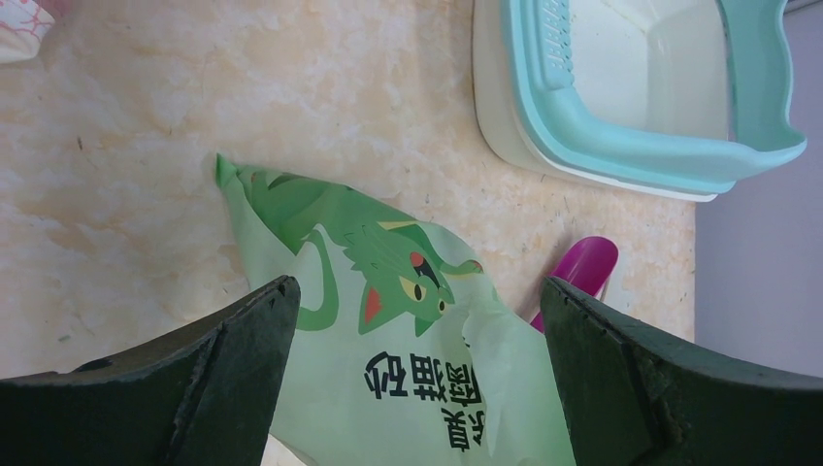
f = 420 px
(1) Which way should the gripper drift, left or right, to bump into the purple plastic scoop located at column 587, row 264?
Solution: right
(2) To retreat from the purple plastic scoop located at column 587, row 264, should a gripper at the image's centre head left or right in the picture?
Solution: left
